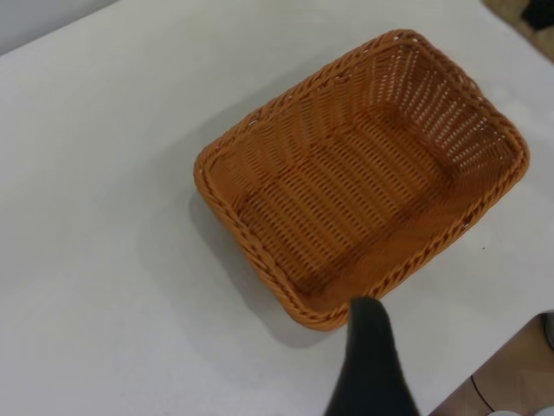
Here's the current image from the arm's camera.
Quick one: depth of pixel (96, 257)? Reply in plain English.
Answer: In camera coordinates, pixel (96, 257) has a depth of 49.9 centimeters.
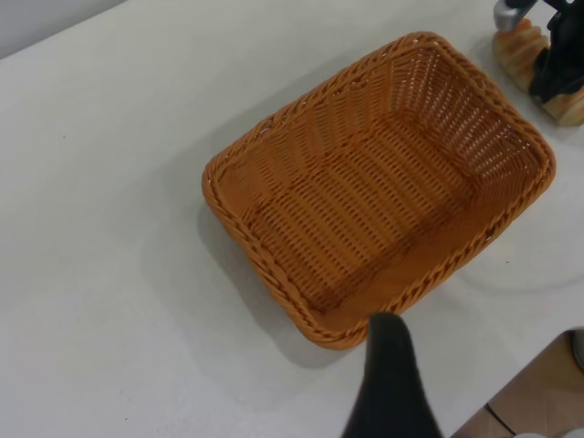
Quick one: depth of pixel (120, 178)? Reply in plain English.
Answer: In camera coordinates, pixel (120, 178) has a depth of 54.2 centimeters.
